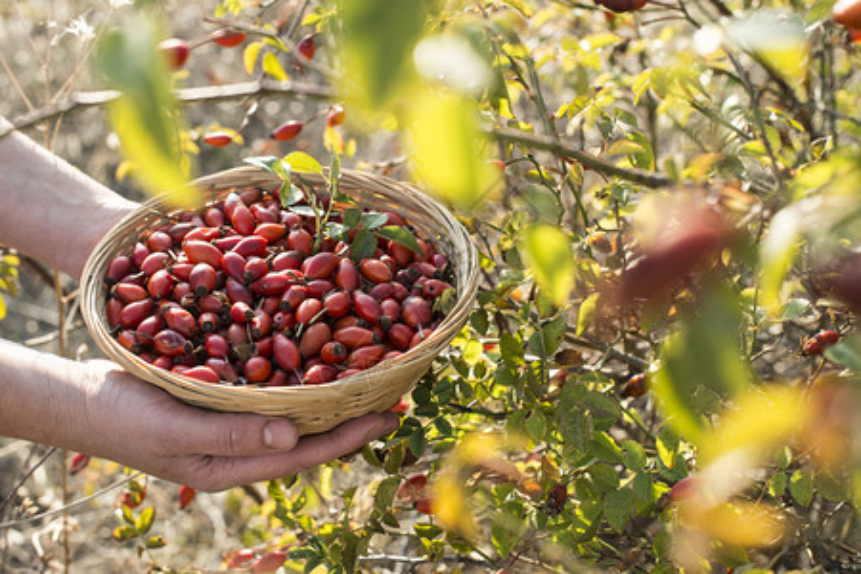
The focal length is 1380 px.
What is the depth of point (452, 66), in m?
0.467
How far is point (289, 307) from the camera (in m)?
0.894
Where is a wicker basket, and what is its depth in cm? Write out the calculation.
Pixel: (318, 397)
Edge pixels: (85, 320), (471, 297)
Apparent size = √((471 - 85)² + (320 - 297)²) = 387 px
Actual size ≈ 23.5 cm
Depth = focal length × actual size / apparent size = 1380 × 23.5 / 387 = 83.8 cm
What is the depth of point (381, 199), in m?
0.999
